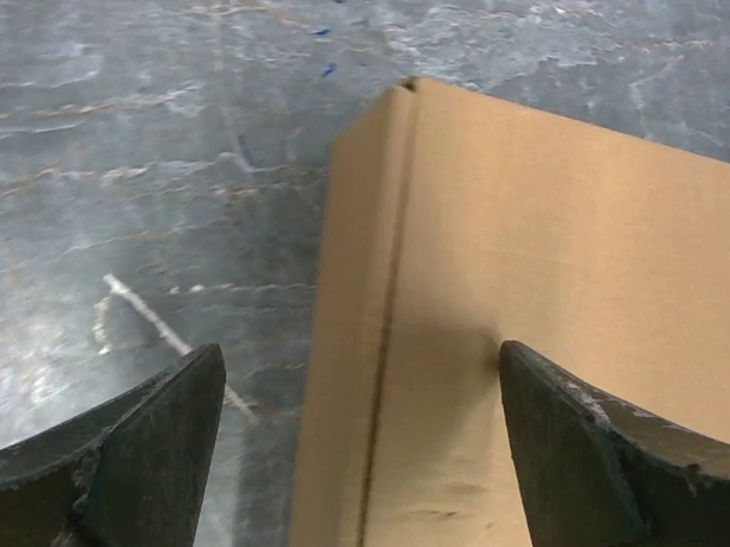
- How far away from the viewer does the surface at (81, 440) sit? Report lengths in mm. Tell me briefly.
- 86 millimeters.
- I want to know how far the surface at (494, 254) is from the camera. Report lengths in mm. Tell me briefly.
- Close to 149 millimeters.
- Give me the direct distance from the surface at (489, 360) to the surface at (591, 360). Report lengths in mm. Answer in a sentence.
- I get 34 millimeters.
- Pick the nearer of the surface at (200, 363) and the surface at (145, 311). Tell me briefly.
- The surface at (200, 363).
